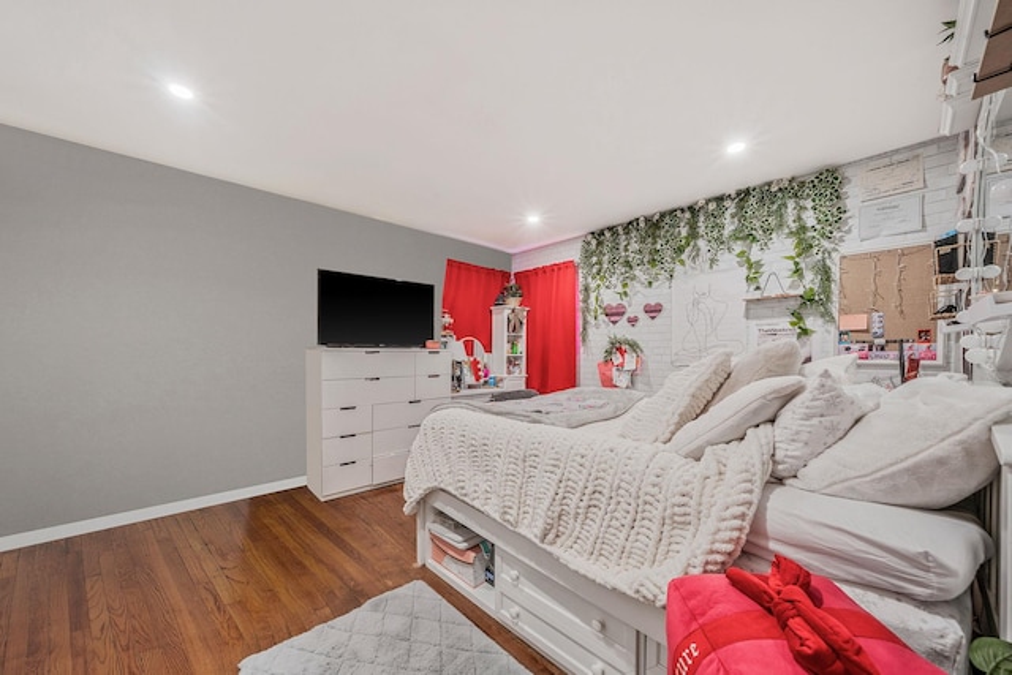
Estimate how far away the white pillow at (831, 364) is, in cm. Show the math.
Opposite edges: (802, 365), (856, 372)
Actual size ≈ 27.8 cm
Apparent size = √((856 − 802)² + (372 − 365)²) = 54 px
Focal length ≈ 400 px
Depth = focal length × actual size / apparent size = 400 × 27.8 / 54 = 205.9 cm
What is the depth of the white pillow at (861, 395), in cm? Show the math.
Opposite edges: (844, 391), (887, 391)
Actual size ≈ 18.2 cm
Apparent size = 887 − 844 = 43 px
Depth = focal length × actual size / apparent size = 400 × 18.2 / 43 = 169.3 cm
